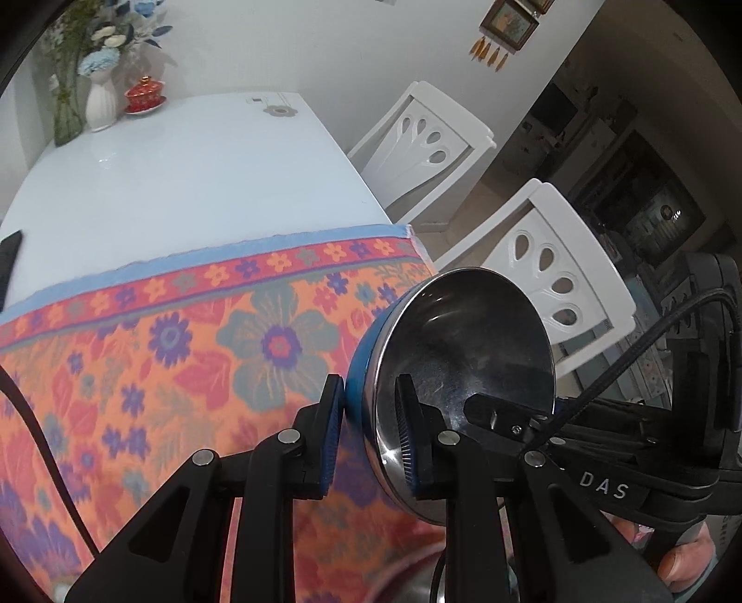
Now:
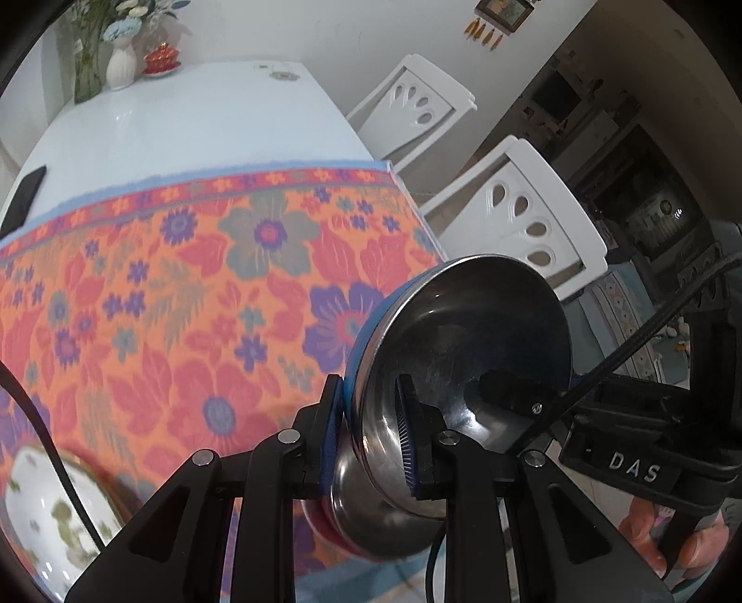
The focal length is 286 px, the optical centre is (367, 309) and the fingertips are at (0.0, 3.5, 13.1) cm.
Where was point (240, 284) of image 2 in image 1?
[254, 418]
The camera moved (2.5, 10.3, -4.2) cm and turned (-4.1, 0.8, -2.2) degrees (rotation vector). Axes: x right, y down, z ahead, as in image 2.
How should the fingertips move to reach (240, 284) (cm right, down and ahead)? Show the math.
Same point in image 1: (254, 418)
Lens distortion: too large to triangulate
Depth by eye ≈ 27.5 cm
Right of the camera ≈ -13.2 cm
Down from the camera ≈ -2.7 cm
From the fingertips = (right, down, depth) - fingertips = (-13.2, -2.7, 27.5) - (0.0, 3.5, 13.1) = (-13.2, -6.2, 14.4) cm
Would closing now pinch that exact spot? no
